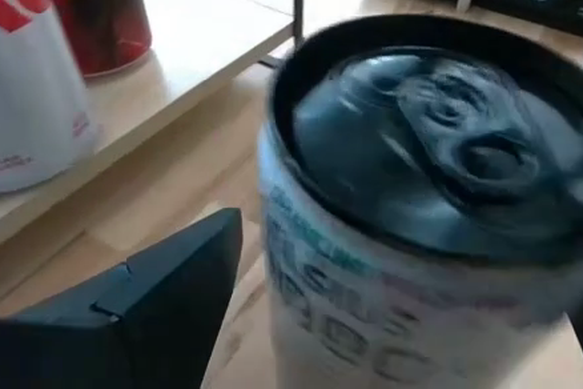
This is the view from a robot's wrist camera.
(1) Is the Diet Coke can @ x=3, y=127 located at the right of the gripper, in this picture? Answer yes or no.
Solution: no
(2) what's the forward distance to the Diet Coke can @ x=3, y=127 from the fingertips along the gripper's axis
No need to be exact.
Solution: 5cm
